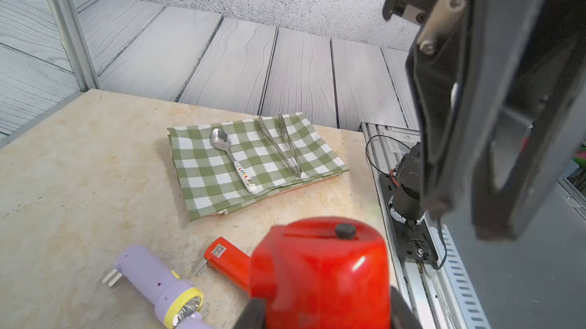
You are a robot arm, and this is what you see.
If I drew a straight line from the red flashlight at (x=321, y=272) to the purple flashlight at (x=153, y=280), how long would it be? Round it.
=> ~34 cm
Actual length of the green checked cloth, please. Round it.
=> ~31 cm
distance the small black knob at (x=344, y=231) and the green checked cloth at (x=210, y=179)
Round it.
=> ~44 cm
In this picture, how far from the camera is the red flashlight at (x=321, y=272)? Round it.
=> ~6 cm
